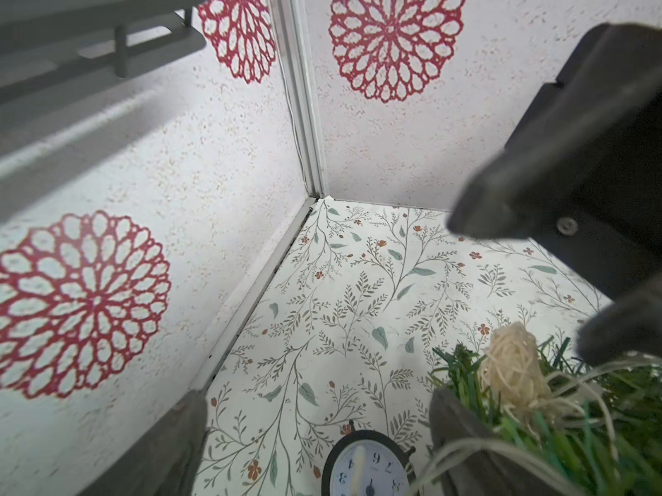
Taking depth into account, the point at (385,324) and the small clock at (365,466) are 16.2 centimeters apart.
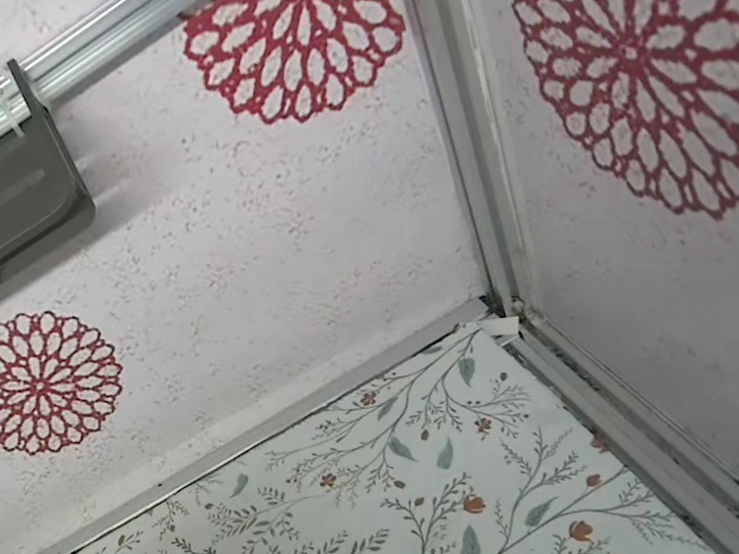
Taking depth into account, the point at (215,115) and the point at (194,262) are 13.3 centimeters apart.
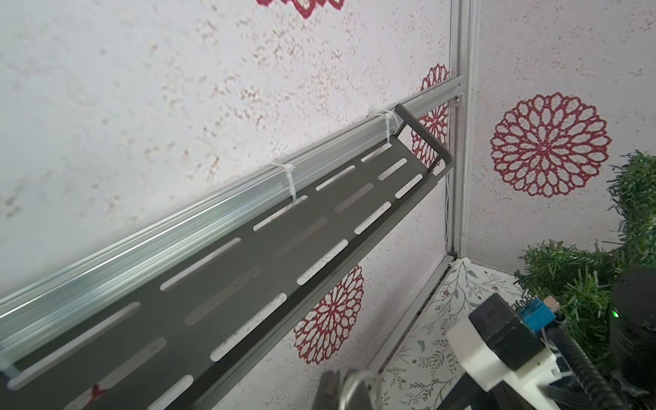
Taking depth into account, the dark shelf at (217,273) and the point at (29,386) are 11.5 centimeters apart.
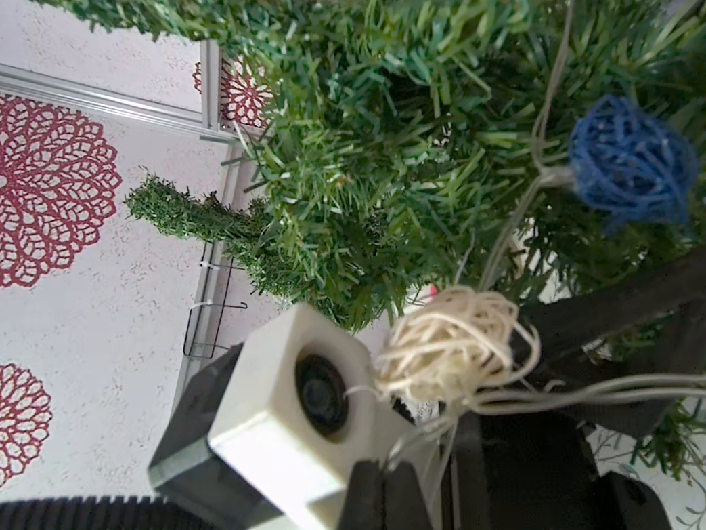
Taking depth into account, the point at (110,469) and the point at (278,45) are 79.6 centimeters apart.
